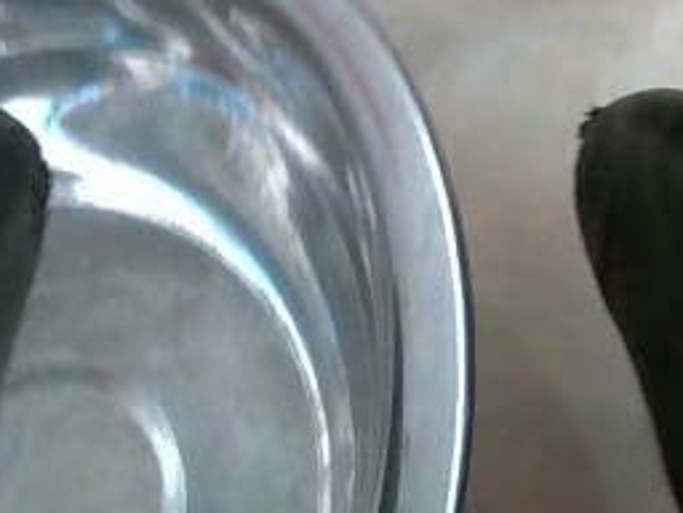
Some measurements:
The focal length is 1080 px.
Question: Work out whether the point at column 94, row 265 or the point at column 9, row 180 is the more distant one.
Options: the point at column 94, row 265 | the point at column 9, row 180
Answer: the point at column 94, row 265

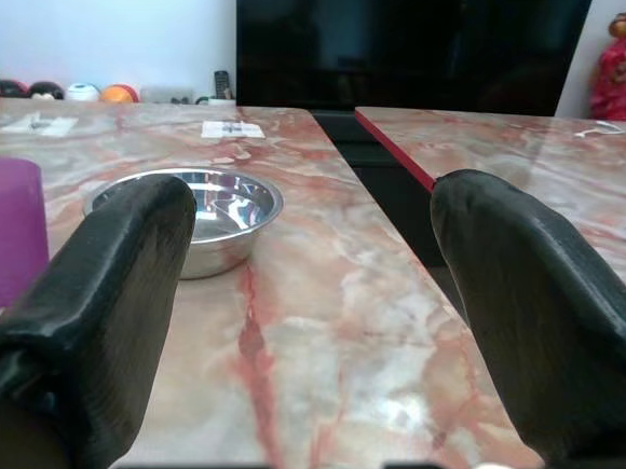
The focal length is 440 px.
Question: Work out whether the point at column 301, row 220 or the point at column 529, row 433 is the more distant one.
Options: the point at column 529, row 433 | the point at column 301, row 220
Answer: the point at column 301, row 220

